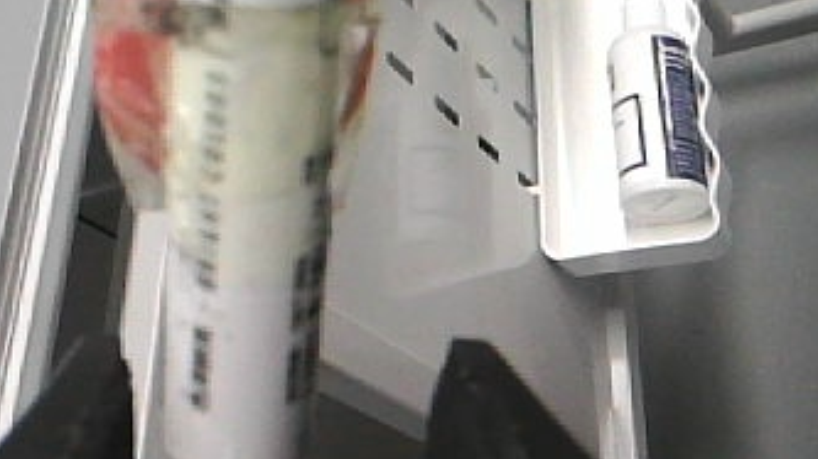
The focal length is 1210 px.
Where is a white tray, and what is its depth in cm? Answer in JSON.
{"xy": [573, 45], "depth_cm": 64.8}
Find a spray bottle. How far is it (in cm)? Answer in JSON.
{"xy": [654, 99], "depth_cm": 58.9}
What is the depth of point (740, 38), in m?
1.056
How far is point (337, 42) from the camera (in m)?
0.094
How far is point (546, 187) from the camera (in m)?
0.616
